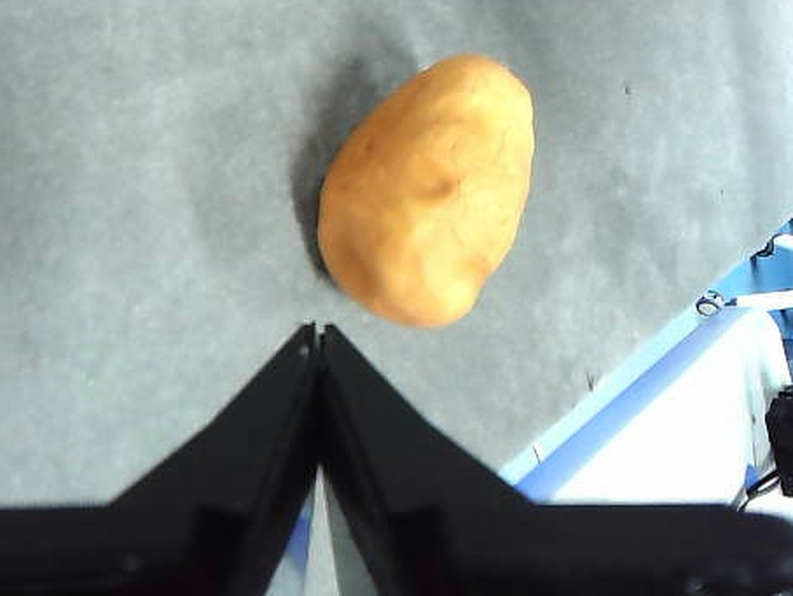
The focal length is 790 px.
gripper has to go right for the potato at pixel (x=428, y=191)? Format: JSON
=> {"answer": true}
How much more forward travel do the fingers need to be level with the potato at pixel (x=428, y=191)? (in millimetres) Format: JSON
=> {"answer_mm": 101}
